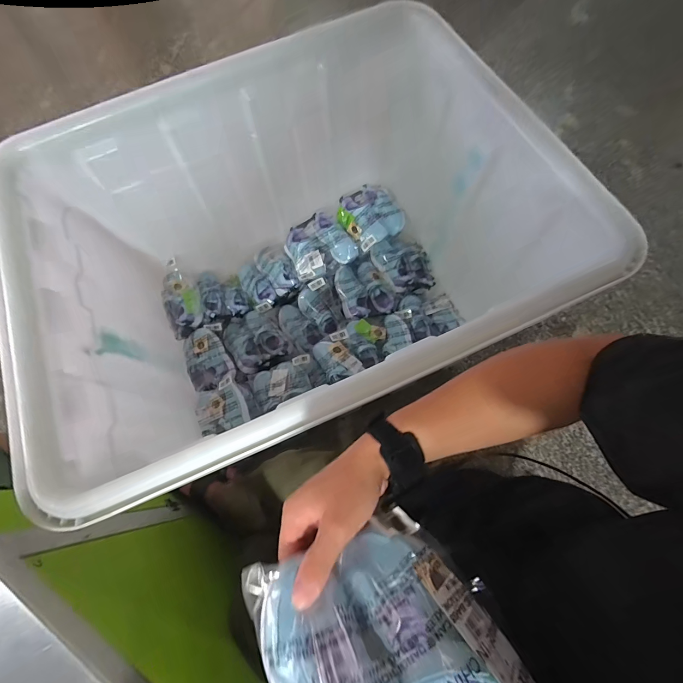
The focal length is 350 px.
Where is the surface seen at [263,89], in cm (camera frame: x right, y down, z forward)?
(-16.6, -53.1, 74.9)

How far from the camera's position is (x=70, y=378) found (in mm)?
558

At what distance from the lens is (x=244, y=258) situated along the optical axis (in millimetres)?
1131

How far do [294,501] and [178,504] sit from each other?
29.94 inches

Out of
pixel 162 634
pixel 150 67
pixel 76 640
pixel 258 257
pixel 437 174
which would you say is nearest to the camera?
pixel 76 640

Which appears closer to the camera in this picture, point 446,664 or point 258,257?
point 446,664

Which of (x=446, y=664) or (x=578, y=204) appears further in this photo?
(x=578, y=204)

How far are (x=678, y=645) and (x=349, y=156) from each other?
3.498 ft

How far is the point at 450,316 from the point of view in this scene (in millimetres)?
1042

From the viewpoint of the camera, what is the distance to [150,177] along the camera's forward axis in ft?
2.699

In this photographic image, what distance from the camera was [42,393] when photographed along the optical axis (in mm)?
511

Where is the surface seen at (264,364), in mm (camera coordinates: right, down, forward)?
(-232, 71, 1025)

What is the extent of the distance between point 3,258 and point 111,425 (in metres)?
0.339

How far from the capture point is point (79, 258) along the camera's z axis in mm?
738

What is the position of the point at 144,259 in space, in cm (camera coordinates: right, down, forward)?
(-55.7, -23.0, 97.1)

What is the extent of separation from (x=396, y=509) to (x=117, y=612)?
432 millimetres

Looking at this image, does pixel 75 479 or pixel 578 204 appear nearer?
pixel 75 479

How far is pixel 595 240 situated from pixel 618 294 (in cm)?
92.4

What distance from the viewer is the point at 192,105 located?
0.728m

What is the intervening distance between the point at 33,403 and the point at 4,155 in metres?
0.506

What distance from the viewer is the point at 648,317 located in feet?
4.282

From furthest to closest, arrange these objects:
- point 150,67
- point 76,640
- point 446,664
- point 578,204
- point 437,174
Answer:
point 150,67 > point 437,174 > point 578,204 > point 76,640 > point 446,664

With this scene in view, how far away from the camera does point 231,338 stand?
3.317ft
